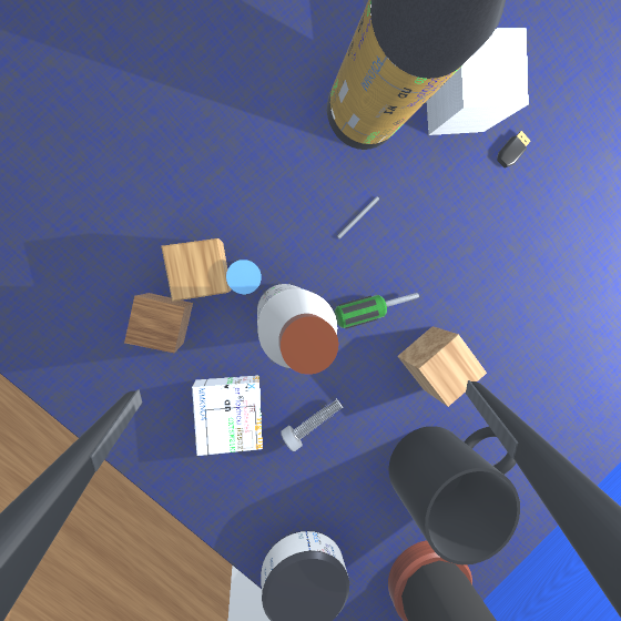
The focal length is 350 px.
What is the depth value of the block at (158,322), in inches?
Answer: 11.1in
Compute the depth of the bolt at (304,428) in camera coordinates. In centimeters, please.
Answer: 33.6cm
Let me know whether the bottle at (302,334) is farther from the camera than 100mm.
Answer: yes
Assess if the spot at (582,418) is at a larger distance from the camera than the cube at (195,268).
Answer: yes
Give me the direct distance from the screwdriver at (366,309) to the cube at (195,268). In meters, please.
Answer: 0.153m
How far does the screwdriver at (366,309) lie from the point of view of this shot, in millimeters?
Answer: 324mm
